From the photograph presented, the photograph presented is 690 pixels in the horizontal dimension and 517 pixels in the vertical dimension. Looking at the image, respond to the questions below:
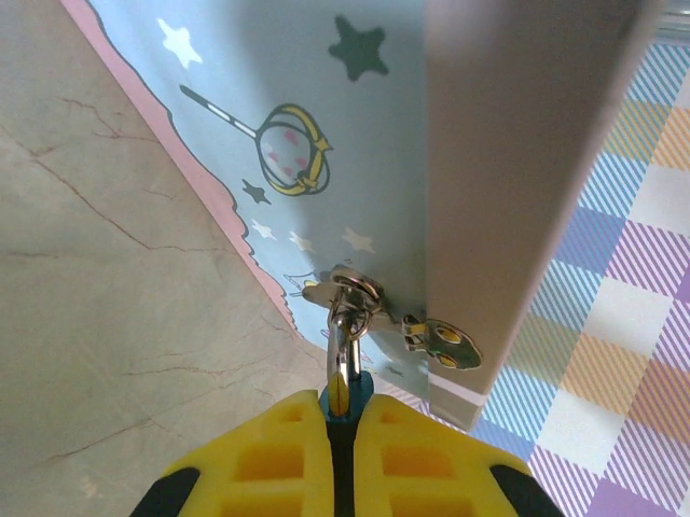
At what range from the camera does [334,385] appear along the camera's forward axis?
0.282 feet

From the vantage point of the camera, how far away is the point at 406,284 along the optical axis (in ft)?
0.239

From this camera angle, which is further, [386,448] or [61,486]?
[61,486]

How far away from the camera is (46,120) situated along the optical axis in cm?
6.5

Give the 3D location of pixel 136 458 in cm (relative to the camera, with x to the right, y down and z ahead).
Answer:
(-5.4, 5.3, 11.3)

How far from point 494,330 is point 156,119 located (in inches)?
2.73

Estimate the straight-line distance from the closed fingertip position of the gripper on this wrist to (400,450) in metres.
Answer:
0.025

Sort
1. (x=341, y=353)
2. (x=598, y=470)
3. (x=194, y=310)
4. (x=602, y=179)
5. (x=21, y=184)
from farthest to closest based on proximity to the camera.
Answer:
1. (x=602, y=179)
2. (x=598, y=470)
3. (x=194, y=310)
4. (x=341, y=353)
5. (x=21, y=184)

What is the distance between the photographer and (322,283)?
9.5 centimetres

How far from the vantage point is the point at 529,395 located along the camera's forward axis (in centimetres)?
62.5

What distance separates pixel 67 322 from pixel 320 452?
0.055 metres

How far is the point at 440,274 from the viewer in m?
0.064

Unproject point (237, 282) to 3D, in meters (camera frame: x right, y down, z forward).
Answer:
(-0.030, 0.007, 0.124)

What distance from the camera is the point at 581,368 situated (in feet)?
1.987

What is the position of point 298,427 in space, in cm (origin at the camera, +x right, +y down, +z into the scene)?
(-0.7, 3.0, 7.5)

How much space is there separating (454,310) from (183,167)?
0.061 metres

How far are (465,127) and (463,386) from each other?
0.077 m

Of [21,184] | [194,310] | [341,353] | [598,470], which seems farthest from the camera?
[598,470]

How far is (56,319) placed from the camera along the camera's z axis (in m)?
0.079

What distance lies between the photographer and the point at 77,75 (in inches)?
2.63

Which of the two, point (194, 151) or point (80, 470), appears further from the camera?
point (80, 470)

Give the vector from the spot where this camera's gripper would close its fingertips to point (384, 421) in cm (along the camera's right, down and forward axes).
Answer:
(0.8, -0.5, -1.4)

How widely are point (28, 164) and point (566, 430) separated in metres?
0.703

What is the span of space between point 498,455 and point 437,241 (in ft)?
0.116

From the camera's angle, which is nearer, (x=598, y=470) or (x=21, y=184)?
(x=21, y=184)

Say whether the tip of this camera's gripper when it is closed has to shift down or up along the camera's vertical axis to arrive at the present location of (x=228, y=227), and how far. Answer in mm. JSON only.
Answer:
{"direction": "up", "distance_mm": 43}

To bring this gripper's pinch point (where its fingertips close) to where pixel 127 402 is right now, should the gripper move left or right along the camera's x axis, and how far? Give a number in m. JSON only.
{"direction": "left", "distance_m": 0.052}
